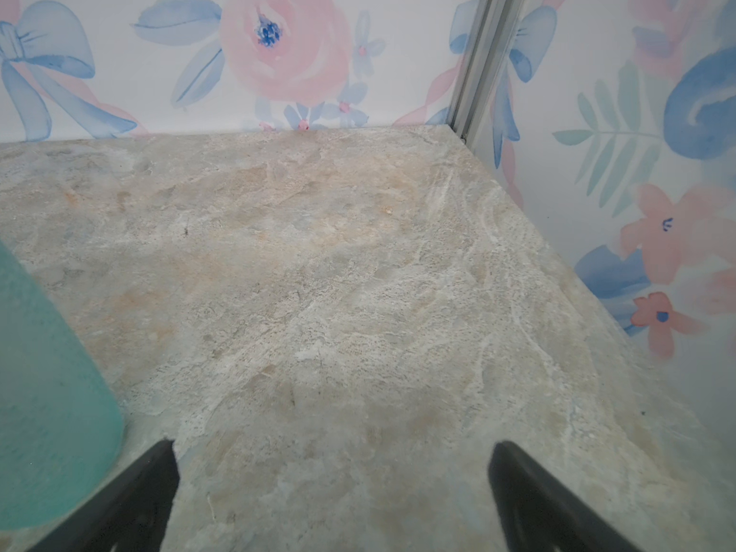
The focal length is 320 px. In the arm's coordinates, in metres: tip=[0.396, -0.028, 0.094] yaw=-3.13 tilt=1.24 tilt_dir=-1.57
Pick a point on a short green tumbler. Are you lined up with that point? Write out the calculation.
Short green tumbler: pixel (13, 422)
Going straight down, the gripper lands at: (332, 517)
Error right in the picture ~ -0.101 m
Error up in the picture ~ 0.007 m
Picture right, in the arm's axes = (cos(yaw), sin(yaw)) = (cos(-3.13), sin(-3.13)) = (-1.000, -0.012)
Picture up, in the arm's axes = (-sin(yaw), cos(yaw)) = (0.012, -1.000)
Move = error right * picture right + error up * picture up = -0.101 * (-1.000, -0.012) + 0.007 * (0.012, -1.000) = (0.101, -0.006) m
New position = tip + move = (0.396, -0.028) + (0.101, -0.006) = (0.497, -0.034) m
Length of the move = sqrt(0.101**2 + (-0.006)**2) = 0.101 m
Lined up (within 0.02 m)? 0.101 >= 0.02, so no
